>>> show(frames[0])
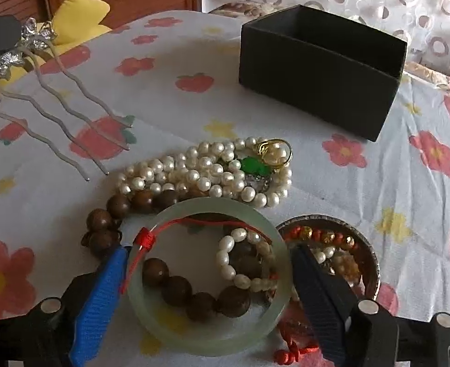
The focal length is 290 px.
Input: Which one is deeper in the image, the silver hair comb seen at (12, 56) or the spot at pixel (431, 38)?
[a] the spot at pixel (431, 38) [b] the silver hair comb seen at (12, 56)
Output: a
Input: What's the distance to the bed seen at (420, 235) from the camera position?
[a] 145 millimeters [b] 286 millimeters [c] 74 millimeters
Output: a
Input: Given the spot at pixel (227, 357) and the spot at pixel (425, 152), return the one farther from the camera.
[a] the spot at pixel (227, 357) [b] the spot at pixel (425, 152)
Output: b
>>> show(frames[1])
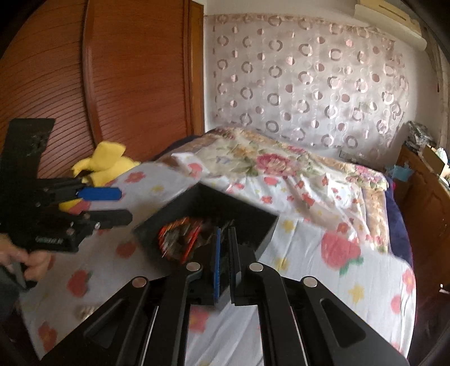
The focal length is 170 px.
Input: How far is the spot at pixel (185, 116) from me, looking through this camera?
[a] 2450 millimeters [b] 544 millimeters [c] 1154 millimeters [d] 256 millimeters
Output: c
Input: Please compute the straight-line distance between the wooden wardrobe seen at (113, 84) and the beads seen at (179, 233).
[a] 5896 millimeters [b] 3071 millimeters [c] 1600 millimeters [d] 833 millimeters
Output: d
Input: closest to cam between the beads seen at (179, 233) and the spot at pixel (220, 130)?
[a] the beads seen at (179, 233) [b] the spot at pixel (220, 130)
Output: a
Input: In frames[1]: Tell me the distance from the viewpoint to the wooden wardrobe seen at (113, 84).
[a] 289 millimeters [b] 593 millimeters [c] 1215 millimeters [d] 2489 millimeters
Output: b
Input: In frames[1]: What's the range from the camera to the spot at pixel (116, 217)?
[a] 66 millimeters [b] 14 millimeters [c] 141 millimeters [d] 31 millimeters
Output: c
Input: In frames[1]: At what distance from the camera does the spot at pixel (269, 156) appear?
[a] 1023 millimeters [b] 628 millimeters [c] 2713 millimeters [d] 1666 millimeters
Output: a
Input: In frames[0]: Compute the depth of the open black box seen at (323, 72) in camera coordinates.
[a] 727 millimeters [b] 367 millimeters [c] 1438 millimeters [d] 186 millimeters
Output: d
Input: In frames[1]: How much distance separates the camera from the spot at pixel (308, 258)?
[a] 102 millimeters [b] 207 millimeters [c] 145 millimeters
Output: b
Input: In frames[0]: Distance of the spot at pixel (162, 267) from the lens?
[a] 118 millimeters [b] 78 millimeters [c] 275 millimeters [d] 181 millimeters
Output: a
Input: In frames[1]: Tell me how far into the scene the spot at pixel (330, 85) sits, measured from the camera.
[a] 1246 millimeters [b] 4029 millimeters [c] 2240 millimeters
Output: a
